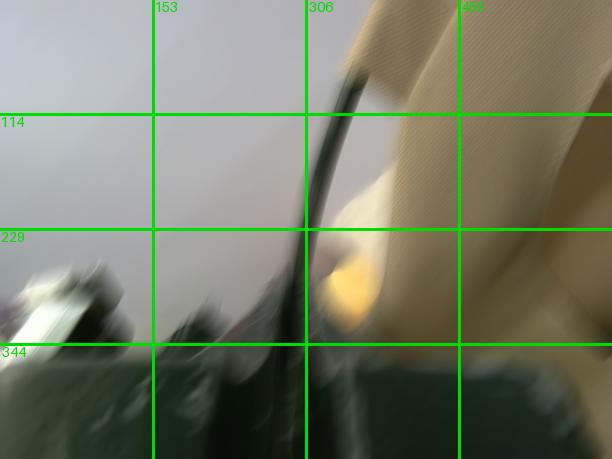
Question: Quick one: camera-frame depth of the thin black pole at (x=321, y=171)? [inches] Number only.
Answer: 4.1

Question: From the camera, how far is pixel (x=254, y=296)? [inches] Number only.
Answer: 26.6

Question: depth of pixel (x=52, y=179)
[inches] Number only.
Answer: 20.3

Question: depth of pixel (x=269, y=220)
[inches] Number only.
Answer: 24.4

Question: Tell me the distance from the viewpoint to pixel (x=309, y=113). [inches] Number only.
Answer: 22.2

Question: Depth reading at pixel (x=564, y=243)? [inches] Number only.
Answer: 5.7

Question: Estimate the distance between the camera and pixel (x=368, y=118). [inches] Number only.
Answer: 23.2

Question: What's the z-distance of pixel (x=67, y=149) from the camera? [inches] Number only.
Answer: 19.9

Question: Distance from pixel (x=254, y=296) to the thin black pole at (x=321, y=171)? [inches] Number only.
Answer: 23.4

